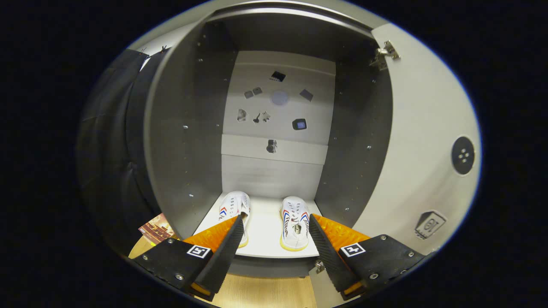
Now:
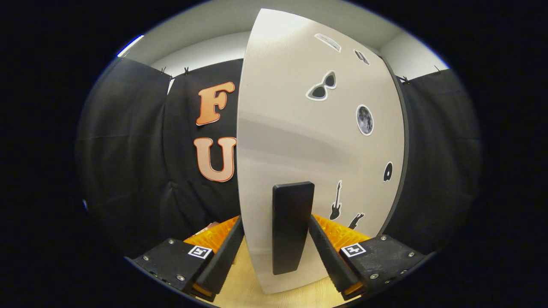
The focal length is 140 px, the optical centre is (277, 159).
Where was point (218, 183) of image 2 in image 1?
hidden
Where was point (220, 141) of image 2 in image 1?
hidden
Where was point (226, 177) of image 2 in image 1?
hidden
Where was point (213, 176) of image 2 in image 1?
hidden
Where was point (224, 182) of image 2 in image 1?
hidden
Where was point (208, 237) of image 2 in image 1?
on the gripper
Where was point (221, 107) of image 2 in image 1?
hidden
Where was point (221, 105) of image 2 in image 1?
hidden
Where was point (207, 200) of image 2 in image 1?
hidden
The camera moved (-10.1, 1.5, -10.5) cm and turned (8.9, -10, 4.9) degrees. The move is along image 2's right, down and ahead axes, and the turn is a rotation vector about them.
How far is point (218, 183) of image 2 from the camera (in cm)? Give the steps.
In image 1: hidden, so can't triangulate
Estimated depth ~ 73.1 cm
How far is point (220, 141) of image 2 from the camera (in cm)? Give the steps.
In image 1: hidden, so can't triangulate
Estimated depth ~ 71.0 cm
